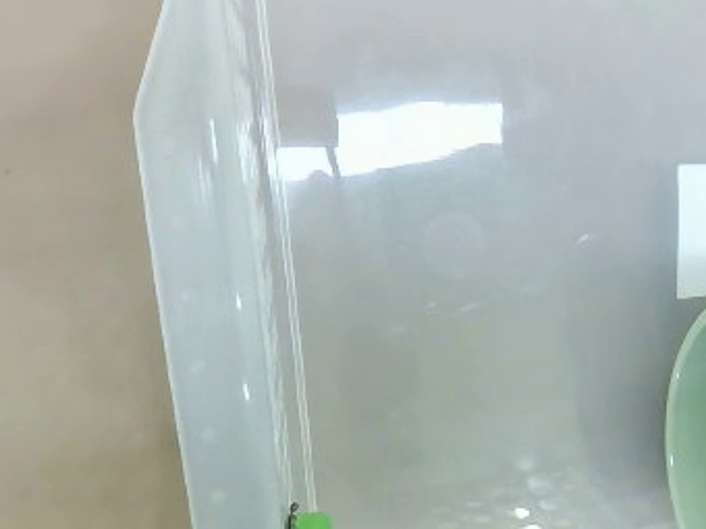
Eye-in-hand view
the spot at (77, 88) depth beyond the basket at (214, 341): 0.084 metres
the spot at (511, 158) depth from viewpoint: 0.190 metres
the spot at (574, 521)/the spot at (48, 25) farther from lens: the spot at (574, 521)
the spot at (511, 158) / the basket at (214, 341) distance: 0.117 metres
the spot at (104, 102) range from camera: 0.181 metres
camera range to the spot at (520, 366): 0.201 metres
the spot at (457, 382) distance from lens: 0.200 metres
